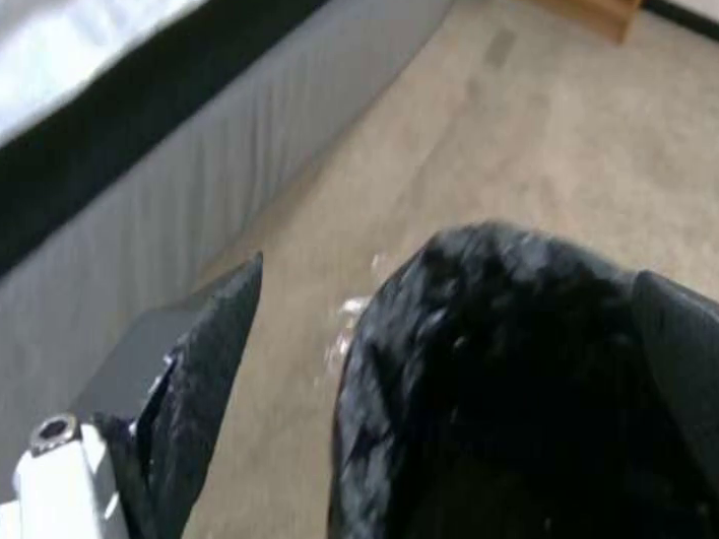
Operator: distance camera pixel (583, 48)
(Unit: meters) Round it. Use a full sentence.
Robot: From where the picture was taken, pixel (583, 48) is about 1.27 meters away.
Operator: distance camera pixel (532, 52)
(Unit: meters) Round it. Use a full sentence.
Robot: From where the picture was taken, pixel (532, 52) is about 1.20 meters away.
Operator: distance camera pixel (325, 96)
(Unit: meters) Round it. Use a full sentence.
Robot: From where the picture was taken, pixel (325, 96) is about 0.77 meters away.
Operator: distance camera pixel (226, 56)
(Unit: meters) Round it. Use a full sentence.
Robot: From where the picture was taken, pixel (226, 56) is about 0.53 meters away.
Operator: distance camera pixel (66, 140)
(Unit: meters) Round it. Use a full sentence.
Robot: From where the picture was taken, pixel (66, 140) is about 0.37 meters away.
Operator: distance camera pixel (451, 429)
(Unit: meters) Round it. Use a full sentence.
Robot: From where the picture was taken, pixel (451, 429) is about 0.37 meters away.
